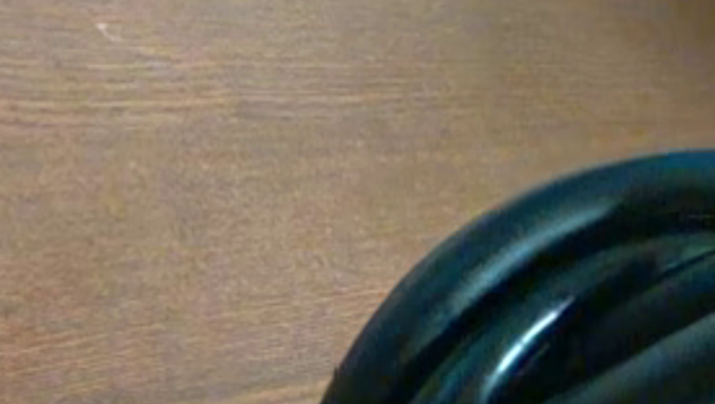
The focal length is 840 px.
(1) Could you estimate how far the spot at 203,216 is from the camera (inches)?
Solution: 15.2 inches
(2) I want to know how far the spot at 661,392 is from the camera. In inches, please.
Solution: 2.7 inches
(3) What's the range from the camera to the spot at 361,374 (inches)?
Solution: 3.1 inches
